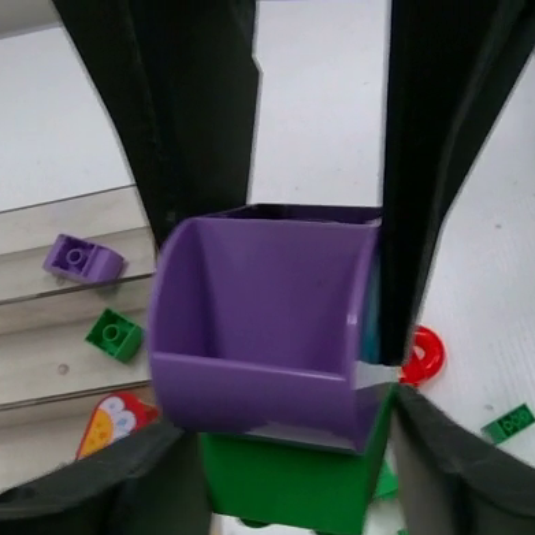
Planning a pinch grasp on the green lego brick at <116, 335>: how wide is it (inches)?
1.5 inches
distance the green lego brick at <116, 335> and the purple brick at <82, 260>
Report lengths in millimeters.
71 millimeters
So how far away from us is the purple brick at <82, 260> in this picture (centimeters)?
44.0 centimeters
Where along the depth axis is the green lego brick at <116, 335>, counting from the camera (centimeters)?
42.9 centimeters
